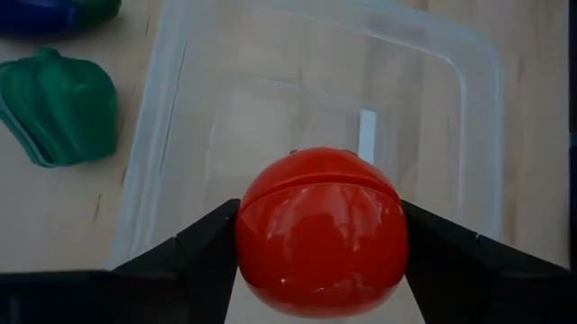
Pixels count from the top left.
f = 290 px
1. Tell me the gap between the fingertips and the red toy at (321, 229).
Right now, the red toy at (321, 229) is 2.8 centimeters from the gripper tips.
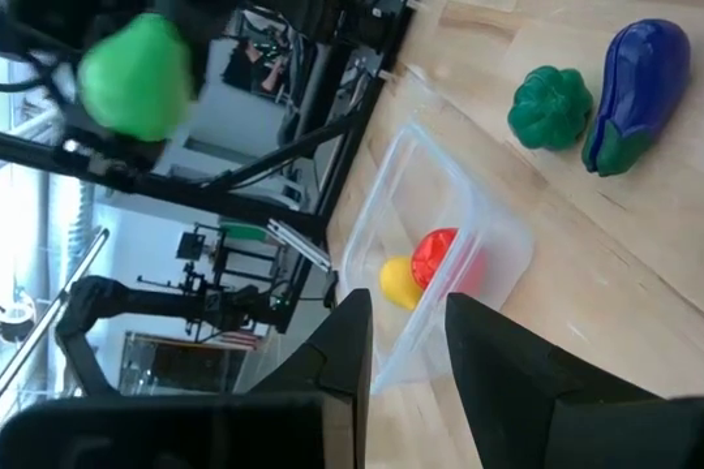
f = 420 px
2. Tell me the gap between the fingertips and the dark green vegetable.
Right now, the dark green vegetable is 19.0 centimeters from the gripper tips.
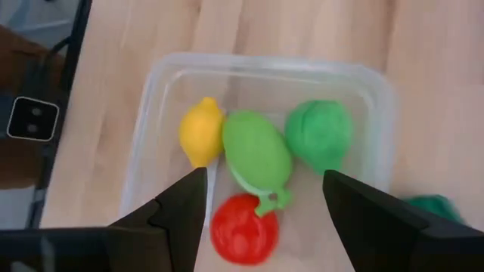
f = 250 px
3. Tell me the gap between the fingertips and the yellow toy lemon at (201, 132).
Right now, the yellow toy lemon at (201, 132) is 10.0 centimeters from the gripper tips.
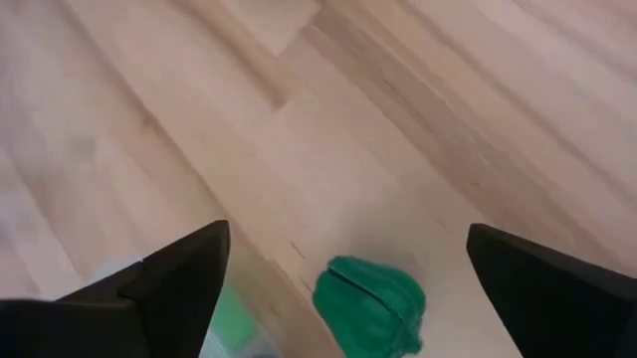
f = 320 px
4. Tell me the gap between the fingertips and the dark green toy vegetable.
Right now, the dark green toy vegetable is 5.0 centimeters from the gripper tips.
